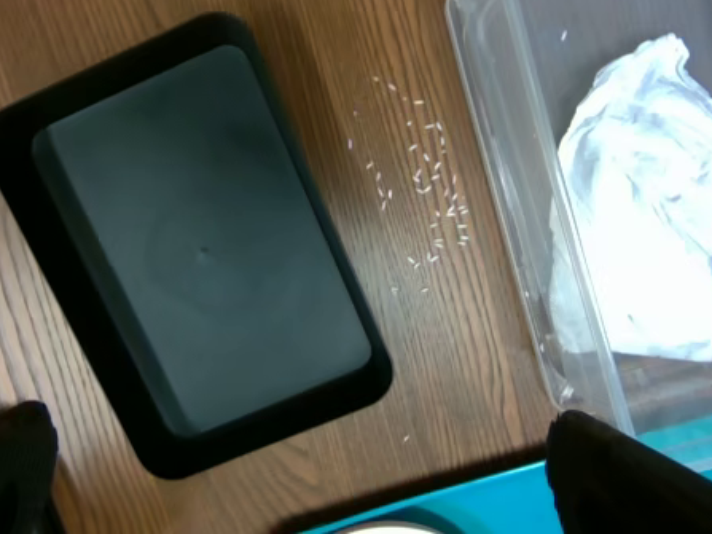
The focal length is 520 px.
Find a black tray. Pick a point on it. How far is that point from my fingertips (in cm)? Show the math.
Where the fingertips would meet: at (299, 432), depth ≈ 9.5 cm
Black tray: at (145, 160), depth ≈ 36.2 cm
Ahead = object depth - fingertip depth = 36.2 - 9.5 = 26.7 cm
Right of the fingertips ≈ -11.0 cm
Down from the fingertips ≈ -9.6 cm
Straight-line distance = √(ahead² + right² + down²) = √(26.7² + (-11.0)² + (-9.6)²) = 30.4 cm
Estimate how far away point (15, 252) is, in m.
0.375
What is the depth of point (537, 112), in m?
0.284
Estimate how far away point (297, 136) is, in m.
0.359
